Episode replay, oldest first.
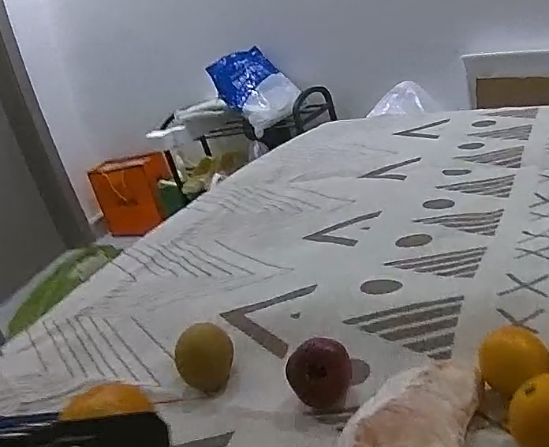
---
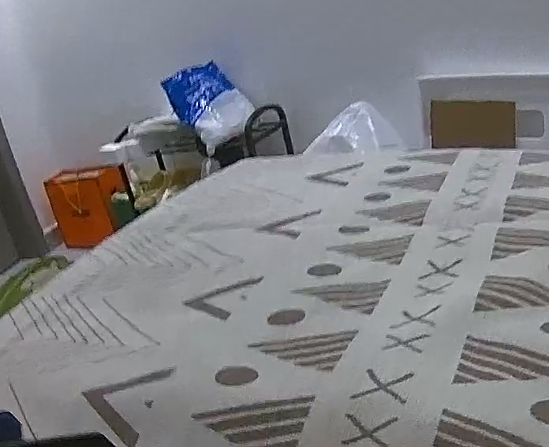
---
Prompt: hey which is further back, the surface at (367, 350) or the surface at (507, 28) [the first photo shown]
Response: the surface at (507, 28)

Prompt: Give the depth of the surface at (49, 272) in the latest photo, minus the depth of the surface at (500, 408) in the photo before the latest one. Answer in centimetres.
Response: 228.9cm

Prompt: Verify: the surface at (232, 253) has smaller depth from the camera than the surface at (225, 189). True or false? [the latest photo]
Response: true

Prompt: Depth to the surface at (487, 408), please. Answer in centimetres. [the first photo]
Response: 17.7cm

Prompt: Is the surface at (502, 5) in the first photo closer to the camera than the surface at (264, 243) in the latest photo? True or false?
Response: false

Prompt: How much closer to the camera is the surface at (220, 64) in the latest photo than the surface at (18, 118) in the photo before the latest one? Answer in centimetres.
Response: 55.6cm

